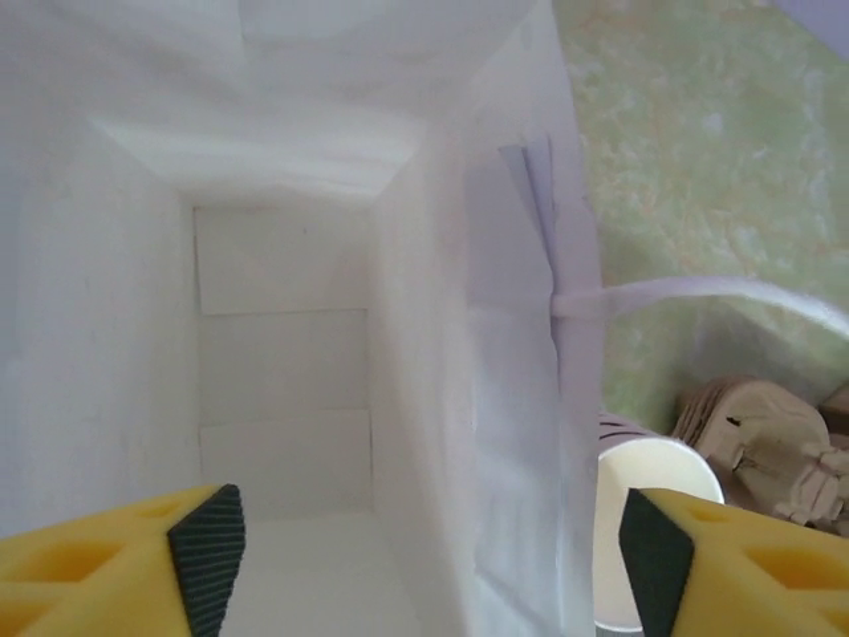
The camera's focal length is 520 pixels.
**After going 52 centimetres forward, am I still short of the open paper bag @ x=287, y=345? (yes/no)**
no

**Which way is the open paper bag @ x=287, y=345 from the gripper, left or right?**
left

